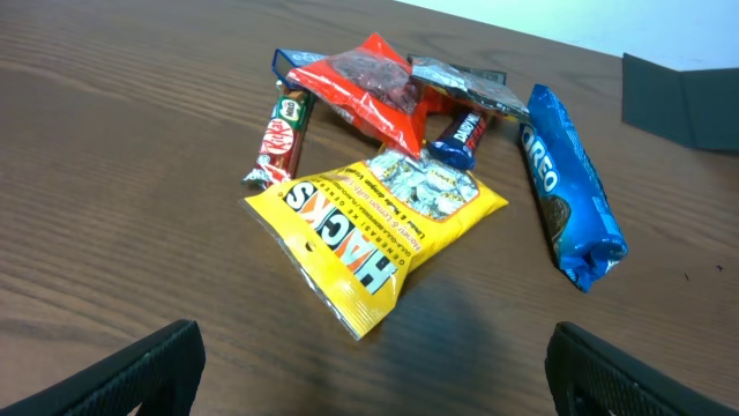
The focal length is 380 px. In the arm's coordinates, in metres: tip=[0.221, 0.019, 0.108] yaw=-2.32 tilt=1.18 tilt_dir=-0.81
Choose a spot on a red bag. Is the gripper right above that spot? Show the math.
Red bag: pixel (363, 80)
Spot straight below the gripper: below the image
Offset right in the image ≈ 0.001 m
Offset up in the image ≈ 0.228 m
Image right, in the arm's axes = (cos(yaw), sin(yaw)) = (cos(-2.32), sin(-2.32)) = (-0.681, -0.732)
Image up, in the arm's axes = (-sin(yaw), cos(yaw)) = (0.732, -0.681)
Move = offset right × image right + offset up × image up = 0.001 × (-0.681, -0.732) + 0.228 × (0.732, -0.681) = (0.166, -0.156) m
Goal = tip + move = (0.221, 0.019) + (0.166, -0.156) = (0.387, -0.137) m
Length of the move = √(0.166² + (-0.156)²) = 0.228 m
Lined up (within 0.02 m)? 0.228 ≥ 0.02, so no
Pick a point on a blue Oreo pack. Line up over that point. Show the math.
Blue Oreo pack: pixel (566, 198)
Spot straight below the gripper: below the image
Offset right in the image ≈ 0.156 m
Offset up in the image ≈ 0.148 m
Image right, in the arm's axes = (cos(yaw), sin(yaw)) = (cos(-2.32), sin(-2.32)) = (-0.681, -0.732)
Image up, in the arm's axes = (-sin(yaw), cos(yaw)) = (0.732, -0.681)
Move = offset right × image right + offset up × image up = 0.156 × (-0.681, -0.732) + 0.148 × (0.732, -0.681) = (0.002, -0.215) m
Goal = tip + move = (0.221, 0.019) + (0.002, -0.215) = (0.223, -0.196) m
Length of the move = √(0.002² + (-0.215)²) = 0.215 m
Lined up already (within 0.02 m)? 0.215 ≥ 0.02, so no
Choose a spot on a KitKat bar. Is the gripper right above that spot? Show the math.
KitKat bar: pixel (277, 138)
Spot straight below the gripper: below the image
Offset right in the image ≈ -0.058 m
Offset up in the image ≈ 0.190 m
Image right, in the arm's axes = (cos(yaw), sin(yaw)) = (cos(-2.32), sin(-2.32)) = (-0.681, -0.732)
Image up, in the arm's axes = (-sin(yaw), cos(yaw)) = (0.732, -0.681)
Move = offset right × image right + offset up × image up = -0.058 × (-0.681, -0.732) + 0.190 × (0.732, -0.681) = (0.179, -0.087) m
Goal = tip + move = (0.221, 0.019) + (0.179, -0.087) = (0.400, -0.068) m
Length of the move = √(0.179² + (-0.087)²) = 0.199 m
Lined up (within 0.02 m)? 0.199 ≥ 0.02, so no
